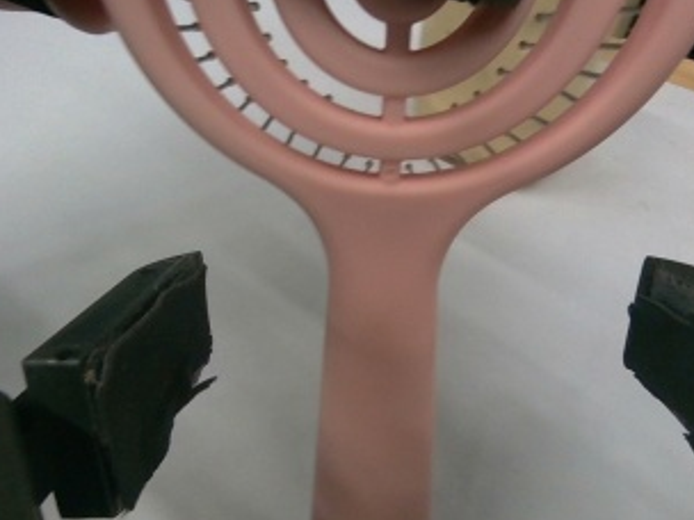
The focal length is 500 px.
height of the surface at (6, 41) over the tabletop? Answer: It's 0.000 metres up.
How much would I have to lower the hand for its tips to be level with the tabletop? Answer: The drop is 0.086 metres.
